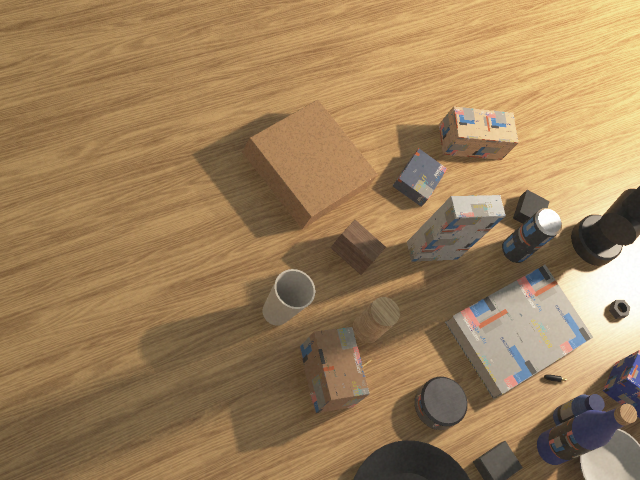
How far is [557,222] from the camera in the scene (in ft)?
5.957

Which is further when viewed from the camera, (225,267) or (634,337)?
(634,337)

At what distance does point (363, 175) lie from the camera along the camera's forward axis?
1824 mm

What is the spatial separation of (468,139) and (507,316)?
339 mm

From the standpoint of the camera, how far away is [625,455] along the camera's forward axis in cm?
181.4

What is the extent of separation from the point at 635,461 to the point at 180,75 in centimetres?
105.4

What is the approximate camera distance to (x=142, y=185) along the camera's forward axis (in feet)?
5.704

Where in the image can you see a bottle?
(577, 407)

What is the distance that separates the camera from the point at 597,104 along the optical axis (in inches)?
84.54

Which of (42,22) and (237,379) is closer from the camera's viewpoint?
(237,379)

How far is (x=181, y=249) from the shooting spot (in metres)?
1.714

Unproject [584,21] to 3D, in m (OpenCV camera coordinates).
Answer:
(0.572, -0.473, 2.235)

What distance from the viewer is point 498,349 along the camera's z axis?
5.875ft

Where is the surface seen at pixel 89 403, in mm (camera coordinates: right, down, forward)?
(-349, 247, 1562)

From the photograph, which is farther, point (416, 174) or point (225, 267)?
point (416, 174)

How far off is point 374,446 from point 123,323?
45.1 cm

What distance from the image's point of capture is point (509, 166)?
6.581 ft

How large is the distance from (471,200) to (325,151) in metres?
0.280

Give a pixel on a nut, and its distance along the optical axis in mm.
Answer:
(623, 307), 1945 mm
